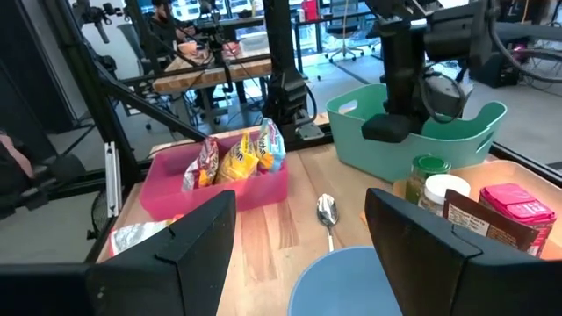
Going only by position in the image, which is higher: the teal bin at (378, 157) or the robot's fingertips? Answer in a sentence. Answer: In the image, the teal bin at (378, 157) appears higher than the robot's fingertips.
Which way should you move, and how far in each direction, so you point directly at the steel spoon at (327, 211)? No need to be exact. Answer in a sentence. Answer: Getting the TCP in line with the steel spoon at (327, 211) takes 63 mm right and 182 mm down.
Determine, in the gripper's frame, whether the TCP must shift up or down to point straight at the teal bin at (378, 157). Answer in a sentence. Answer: To aim directly at the teal bin at (378, 157), the end effector must shift, in its own frame, down.
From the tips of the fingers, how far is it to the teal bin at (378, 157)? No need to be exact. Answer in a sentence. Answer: Right now, the teal bin at (378, 157) is 422 mm from the gripper tips.
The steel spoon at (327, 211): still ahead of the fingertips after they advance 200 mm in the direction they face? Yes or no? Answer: Yes
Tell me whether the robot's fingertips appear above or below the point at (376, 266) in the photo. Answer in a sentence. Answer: The robot's fingertips appear above the point at (376, 266) in the photo.
